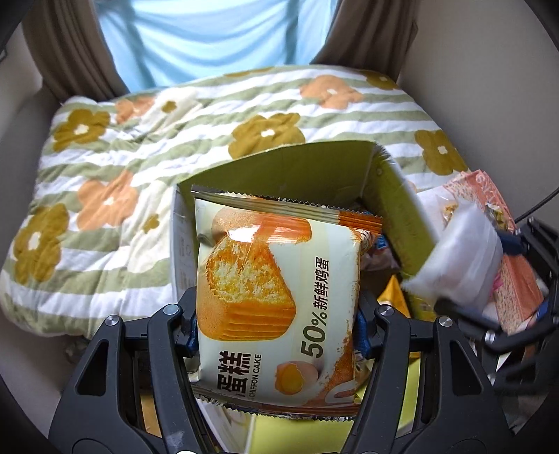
- what is distance of the spot at (199, 302) to the camera
- It's roughly 7.1 cm from the lens.
- Give the pixel coordinates of the green carton.
- (315, 168)
- Can you tell how far the spot at (354, 153) is from the camera?
- The depth is 25.3 cm.
